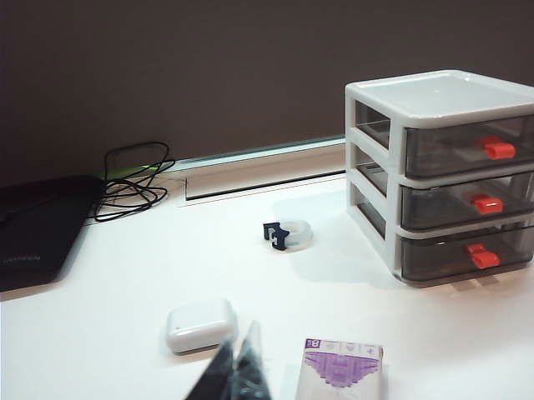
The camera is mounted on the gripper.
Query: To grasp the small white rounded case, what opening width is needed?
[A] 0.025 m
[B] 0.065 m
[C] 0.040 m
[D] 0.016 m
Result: [C] 0.040 m
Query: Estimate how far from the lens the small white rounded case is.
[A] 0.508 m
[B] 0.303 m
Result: [B] 0.303 m
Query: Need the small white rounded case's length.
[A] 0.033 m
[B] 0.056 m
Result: [B] 0.056 m
